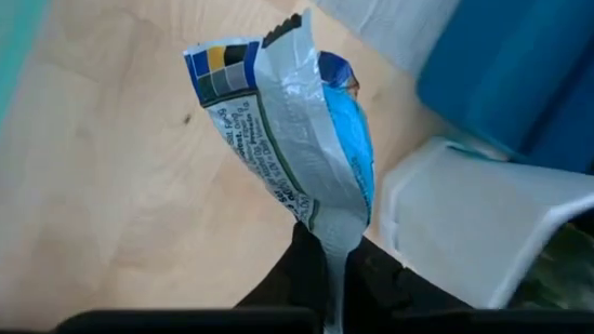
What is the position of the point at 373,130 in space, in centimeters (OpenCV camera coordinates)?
(6.9, -3.3, 31.8)

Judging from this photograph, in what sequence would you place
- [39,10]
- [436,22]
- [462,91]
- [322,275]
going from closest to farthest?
1. [322,275]
2. [39,10]
3. [462,91]
4. [436,22]

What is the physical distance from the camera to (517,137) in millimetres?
386

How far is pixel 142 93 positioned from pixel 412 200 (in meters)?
0.227

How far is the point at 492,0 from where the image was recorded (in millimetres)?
266

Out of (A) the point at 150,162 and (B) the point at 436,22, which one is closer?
(A) the point at 150,162

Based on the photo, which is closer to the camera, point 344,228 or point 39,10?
point 344,228

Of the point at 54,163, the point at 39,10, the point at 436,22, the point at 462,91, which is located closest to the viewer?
the point at 39,10

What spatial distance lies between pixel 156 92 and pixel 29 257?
154mm

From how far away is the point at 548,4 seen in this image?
0.331 metres

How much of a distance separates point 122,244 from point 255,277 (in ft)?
0.414

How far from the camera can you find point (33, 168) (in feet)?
0.743

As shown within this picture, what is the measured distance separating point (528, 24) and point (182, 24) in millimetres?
311

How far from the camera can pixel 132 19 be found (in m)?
0.215

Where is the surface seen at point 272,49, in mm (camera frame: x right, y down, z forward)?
(-5, -25, 74)

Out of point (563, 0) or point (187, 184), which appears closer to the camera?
point (187, 184)

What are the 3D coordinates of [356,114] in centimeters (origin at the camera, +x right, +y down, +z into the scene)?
(1.4, -1.2, 8.1)

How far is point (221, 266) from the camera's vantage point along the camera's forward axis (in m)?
0.316

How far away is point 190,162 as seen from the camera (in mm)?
266

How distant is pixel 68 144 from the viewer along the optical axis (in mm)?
229

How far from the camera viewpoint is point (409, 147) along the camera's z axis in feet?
1.118

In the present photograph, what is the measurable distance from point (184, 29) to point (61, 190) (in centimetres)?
13.9

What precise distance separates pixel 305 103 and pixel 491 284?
21.8cm
